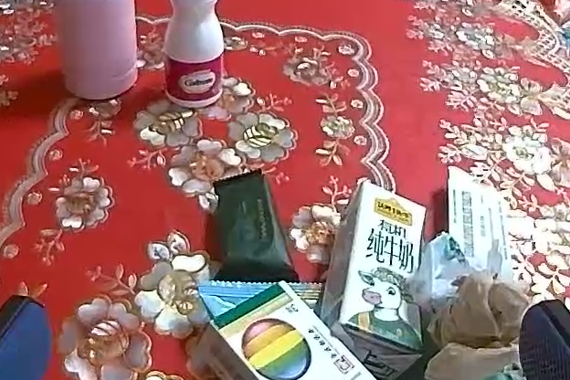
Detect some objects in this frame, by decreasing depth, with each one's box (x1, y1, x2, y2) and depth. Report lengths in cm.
- dark green packet: [214, 172, 298, 282], 33.5 cm
- milk carton: [319, 179, 426, 379], 27.3 cm

